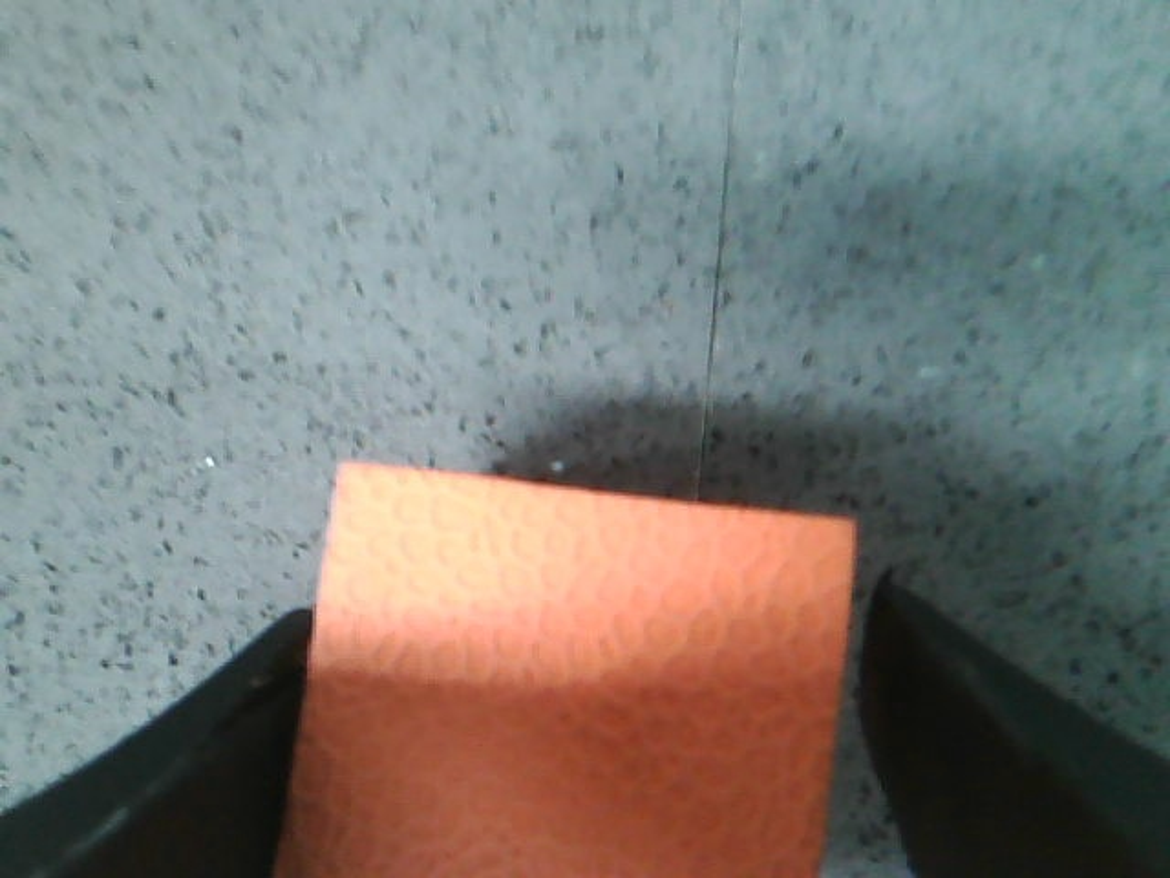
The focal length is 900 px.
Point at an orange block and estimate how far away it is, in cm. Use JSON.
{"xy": [567, 681], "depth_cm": 9.7}
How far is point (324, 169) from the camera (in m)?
0.18
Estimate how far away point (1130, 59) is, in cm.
16.8
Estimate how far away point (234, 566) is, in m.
0.17
